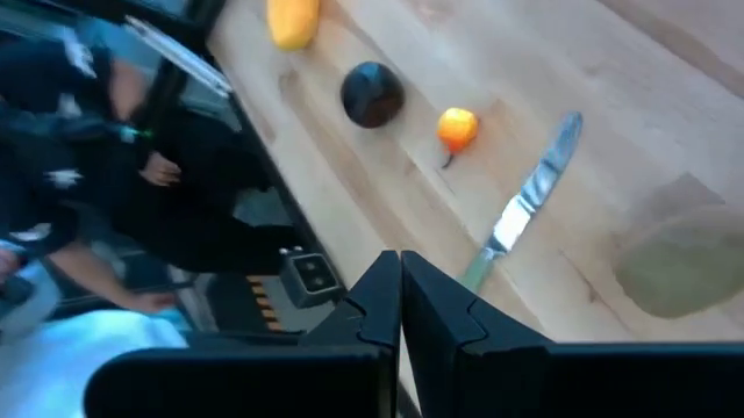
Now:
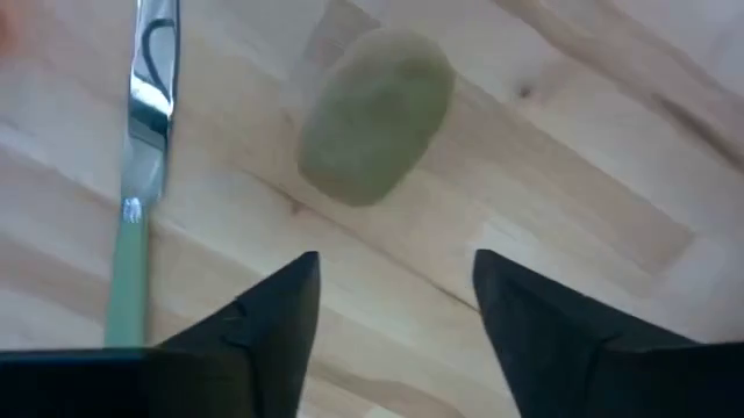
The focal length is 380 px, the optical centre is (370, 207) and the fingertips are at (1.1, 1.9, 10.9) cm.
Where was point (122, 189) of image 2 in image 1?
[487, 241]
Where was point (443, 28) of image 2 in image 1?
out of view
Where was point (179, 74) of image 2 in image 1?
[551, 193]
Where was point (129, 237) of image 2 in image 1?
[478, 268]
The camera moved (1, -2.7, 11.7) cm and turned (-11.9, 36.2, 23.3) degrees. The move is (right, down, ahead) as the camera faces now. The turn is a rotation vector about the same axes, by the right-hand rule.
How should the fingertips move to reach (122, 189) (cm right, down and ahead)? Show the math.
In image 1: (487, 241)
Lens distortion: small
Without the rotation = (487, 241) rotated by (11.9, -36.2, -23.3) degrees = (232, 162)
Shift in x = 232 - 122 = 110 px
Pixels from centre = 232 - 370 = -138 px
Depth = (focal length × move right - pixels from centre × move ahead) / shift = (380 × 1 - (-138) × 11.7) / 110 = (380 - (-1614.6)) / 110 = 1994.6 / 110 = 18.1 cm
Right of the camera = (x - centre x) × depth / focal length = (122 - 370) × 18.1 / 380 = -11.8 cm
Down from the camera = (y - centre y) × depth / focal length = (189 - 207) × 18.1 / 380 = -0.9 cm
From the fingertips = (right, down, depth) - fingertips = (-11.8, -0.9, 18.1) - (1.1, 1.9, 10.9) = (-12.9, -2.8, 7.2) cm
If I closed now, would that point be between the fingertips? no
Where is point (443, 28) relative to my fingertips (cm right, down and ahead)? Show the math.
In image 1: out of view, so can't triangulate
Depth by eye ≈ 16.1 cm
Right of the camera = (x - centre x) × depth / focal length = (443 - 370) × 16.1 / 380 = 3.1 cm
Down from the camera = (y - centre y) × depth / focal length = (28 - 207) × 16.1 / 380 = -7.6 cm
From the fingertips = (right, down, depth) - fingertips = (3.1, -7.6, 16.1) - (1.1, 1.9, 10.9) = (2.0, -9.5, 5.2) cm
If I closed now, would that point be between the fingertips? no
